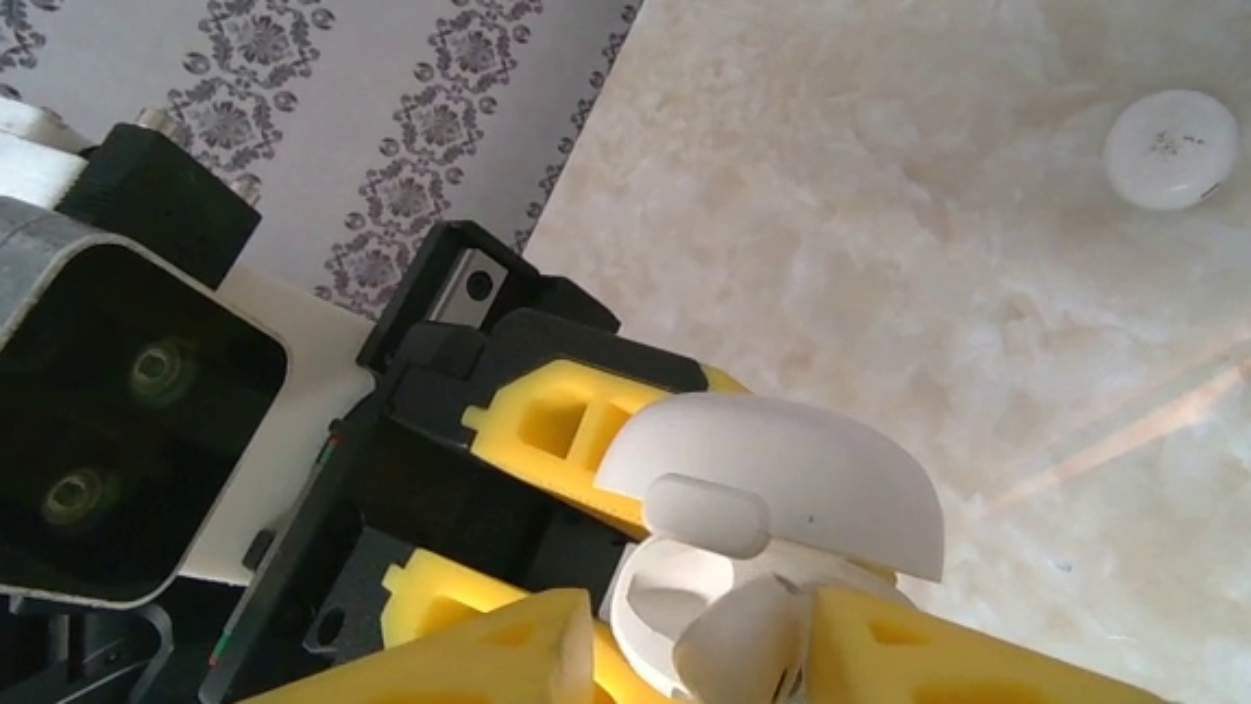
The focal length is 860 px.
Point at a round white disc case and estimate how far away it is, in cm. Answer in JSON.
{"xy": [1173, 149], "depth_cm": 33.6}
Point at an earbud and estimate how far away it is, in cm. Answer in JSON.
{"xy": [742, 646], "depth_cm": 8.9}
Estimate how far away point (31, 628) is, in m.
0.203
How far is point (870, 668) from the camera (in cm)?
7.2
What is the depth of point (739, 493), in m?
0.102
